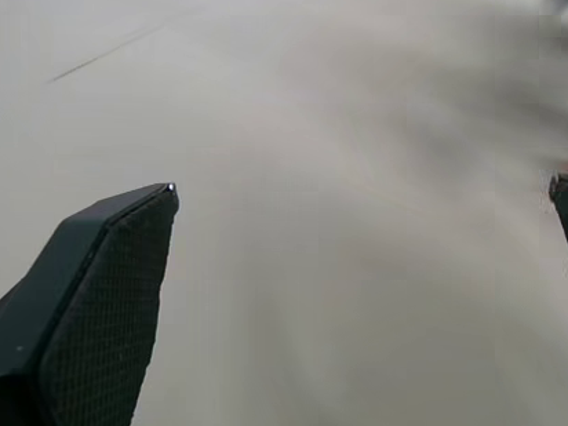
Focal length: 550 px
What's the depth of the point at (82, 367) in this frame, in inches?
2.6 in from the camera.

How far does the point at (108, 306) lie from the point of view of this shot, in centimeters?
7.3 cm, roughly.

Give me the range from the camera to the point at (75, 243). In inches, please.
The depth is 2.9 in.

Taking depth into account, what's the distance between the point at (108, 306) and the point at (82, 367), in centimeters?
Around 0.9 cm.

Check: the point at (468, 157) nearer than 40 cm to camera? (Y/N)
Y.

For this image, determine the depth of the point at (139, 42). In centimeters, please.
Maybe 36.4 cm.

